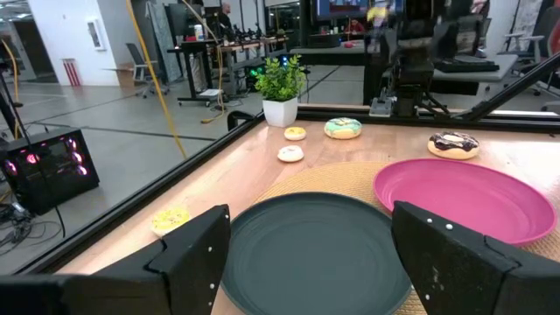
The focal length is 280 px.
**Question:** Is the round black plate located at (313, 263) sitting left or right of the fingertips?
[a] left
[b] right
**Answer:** [b]

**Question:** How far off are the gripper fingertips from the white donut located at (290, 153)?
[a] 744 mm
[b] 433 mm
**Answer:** [b]

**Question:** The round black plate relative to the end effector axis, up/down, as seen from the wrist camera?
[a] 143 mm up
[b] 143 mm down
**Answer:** [b]

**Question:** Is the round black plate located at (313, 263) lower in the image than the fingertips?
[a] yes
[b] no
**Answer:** [a]

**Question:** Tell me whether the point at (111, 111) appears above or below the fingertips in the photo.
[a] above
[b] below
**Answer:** [a]

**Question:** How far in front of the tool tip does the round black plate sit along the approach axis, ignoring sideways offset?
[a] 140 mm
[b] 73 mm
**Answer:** [a]

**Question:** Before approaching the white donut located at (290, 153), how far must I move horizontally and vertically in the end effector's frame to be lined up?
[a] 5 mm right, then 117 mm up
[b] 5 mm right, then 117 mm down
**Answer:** [b]

